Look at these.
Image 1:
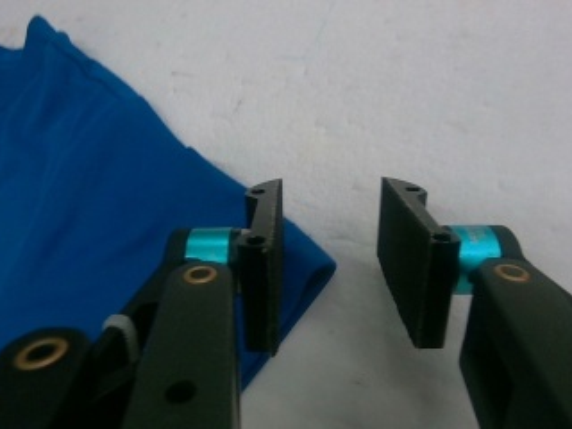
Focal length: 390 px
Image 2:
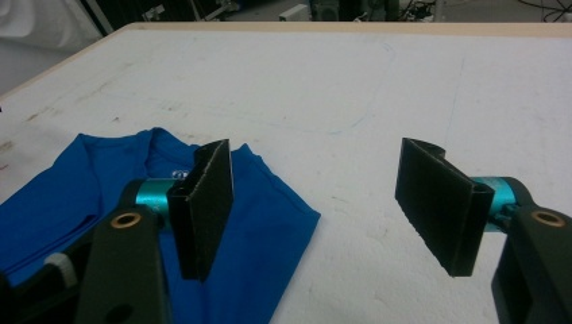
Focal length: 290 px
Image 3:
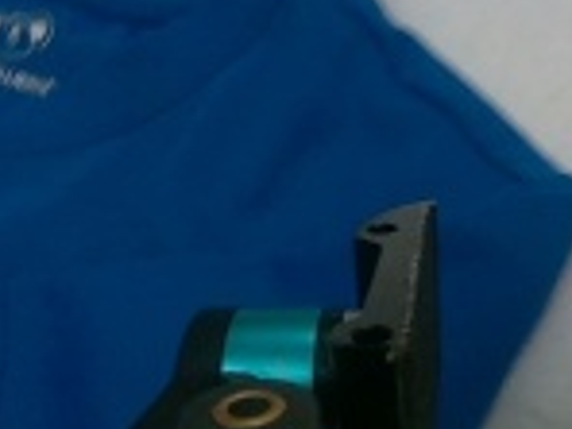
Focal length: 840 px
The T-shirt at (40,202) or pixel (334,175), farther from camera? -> the T-shirt at (40,202)
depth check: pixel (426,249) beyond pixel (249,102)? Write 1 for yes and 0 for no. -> 0
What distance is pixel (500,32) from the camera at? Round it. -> 16 cm
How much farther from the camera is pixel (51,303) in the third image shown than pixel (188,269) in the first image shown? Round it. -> 8 cm
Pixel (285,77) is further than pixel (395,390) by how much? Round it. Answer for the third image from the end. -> 6 cm
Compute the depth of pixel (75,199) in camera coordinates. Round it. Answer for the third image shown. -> 17 cm
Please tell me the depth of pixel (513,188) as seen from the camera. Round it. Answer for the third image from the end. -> 11 cm
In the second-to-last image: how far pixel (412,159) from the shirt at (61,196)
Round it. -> 32 cm
